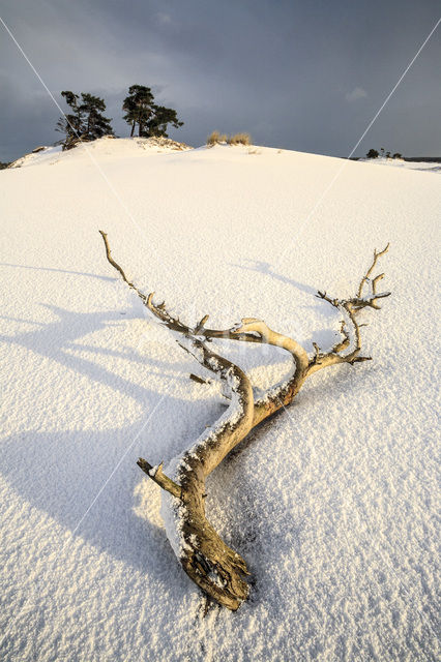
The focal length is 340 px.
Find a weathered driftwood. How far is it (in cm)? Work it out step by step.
Location: (236, 426)
Opposite edges: (183, 566), (376, 252)
Apparent size = sqrt((376 - 183)**2 + (566 - 252)**2) = 369 px
Real size ~ 150.0 cm
Distance from the camera = focal length * real size / apparent size = 340 * 150.0 / 369 = 138.2 cm
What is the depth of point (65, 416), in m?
1.687
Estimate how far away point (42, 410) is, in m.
1.712
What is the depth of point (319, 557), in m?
1.215
